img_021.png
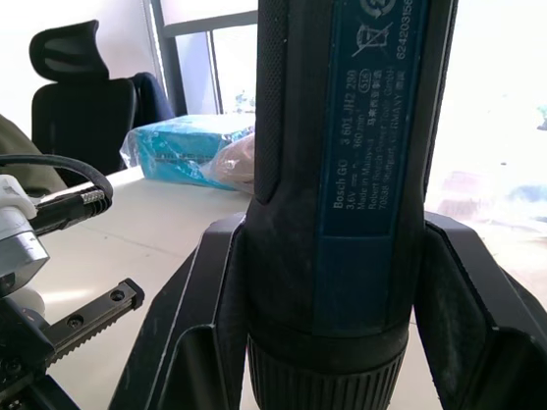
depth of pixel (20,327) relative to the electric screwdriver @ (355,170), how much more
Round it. ~8 cm
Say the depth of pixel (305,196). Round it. ~7 cm
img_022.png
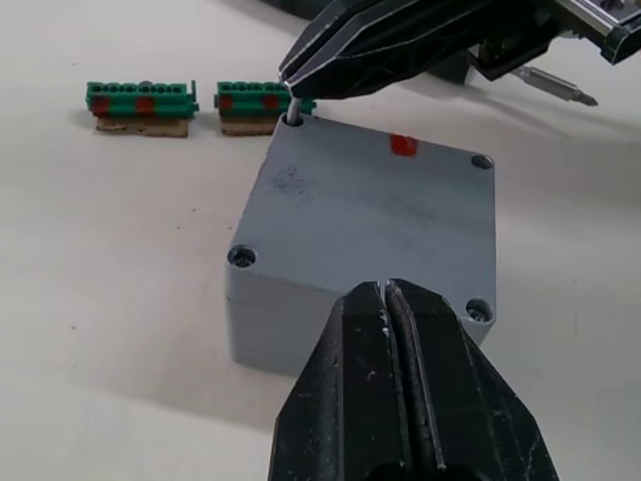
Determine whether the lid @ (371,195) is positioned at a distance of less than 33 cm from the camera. yes
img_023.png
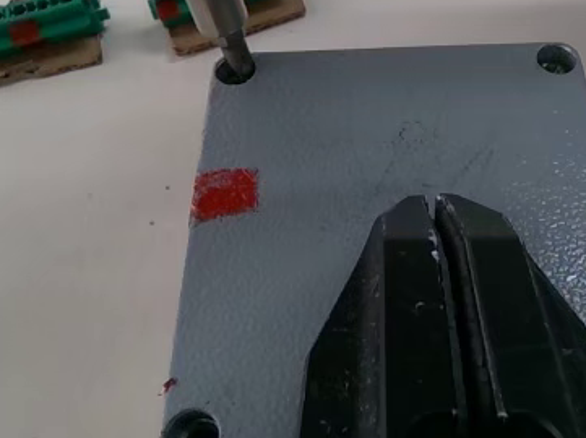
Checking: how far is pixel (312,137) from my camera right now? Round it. ~11 cm
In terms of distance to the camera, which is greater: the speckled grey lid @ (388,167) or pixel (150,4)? pixel (150,4)
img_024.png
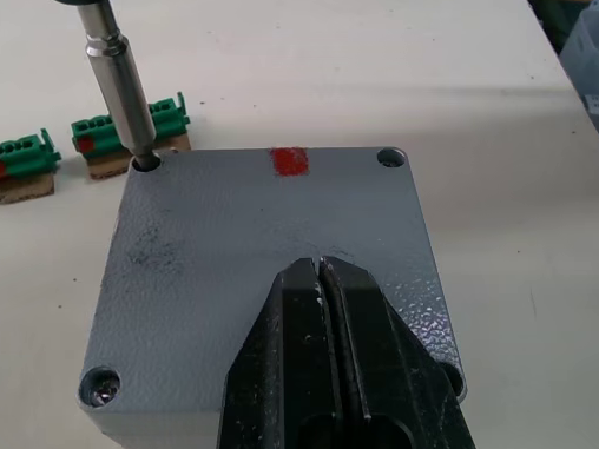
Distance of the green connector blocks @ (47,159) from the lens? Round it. ~19 cm
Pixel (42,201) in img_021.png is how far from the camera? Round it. ~14 cm
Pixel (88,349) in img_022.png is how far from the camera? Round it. ~19 cm
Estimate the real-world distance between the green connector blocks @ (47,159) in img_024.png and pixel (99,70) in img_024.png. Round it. ~11 cm
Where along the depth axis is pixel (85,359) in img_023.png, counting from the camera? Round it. ~16 cm
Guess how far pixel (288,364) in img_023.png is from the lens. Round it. ~10 cm
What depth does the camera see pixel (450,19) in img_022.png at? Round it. ~17 cm
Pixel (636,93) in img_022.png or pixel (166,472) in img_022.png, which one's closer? pixel (166,472) in img_022.png
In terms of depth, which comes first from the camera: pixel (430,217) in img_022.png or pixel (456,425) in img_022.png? pixel (456,425) in img_022.png
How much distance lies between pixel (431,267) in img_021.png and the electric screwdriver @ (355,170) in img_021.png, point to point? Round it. ~3 cm
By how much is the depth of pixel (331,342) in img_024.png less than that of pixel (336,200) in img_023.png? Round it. 3 cm
